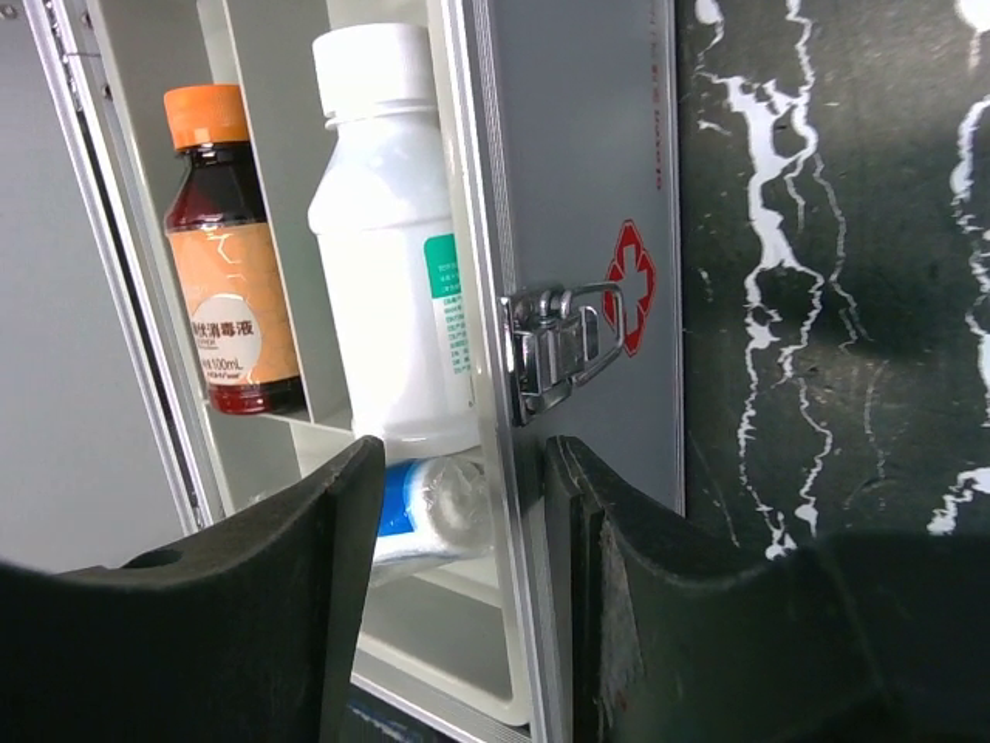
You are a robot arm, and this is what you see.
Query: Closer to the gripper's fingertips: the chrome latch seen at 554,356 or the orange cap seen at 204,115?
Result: The chrome latch.
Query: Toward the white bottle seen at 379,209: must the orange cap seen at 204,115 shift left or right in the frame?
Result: Right.
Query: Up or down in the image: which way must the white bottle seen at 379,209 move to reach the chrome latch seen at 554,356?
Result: Down.
